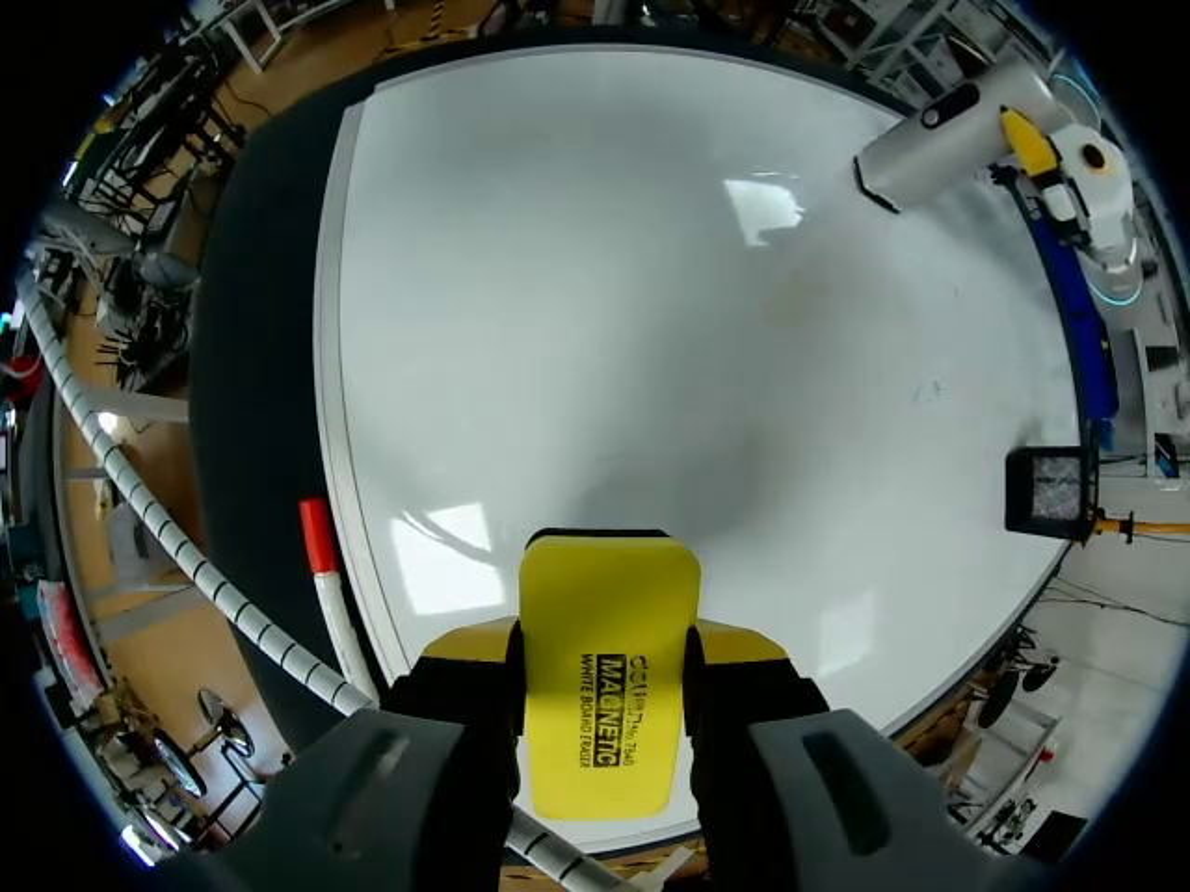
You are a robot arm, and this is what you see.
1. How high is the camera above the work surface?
roughly 172 millimetres
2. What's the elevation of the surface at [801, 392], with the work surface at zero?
roughly 0 millimetres
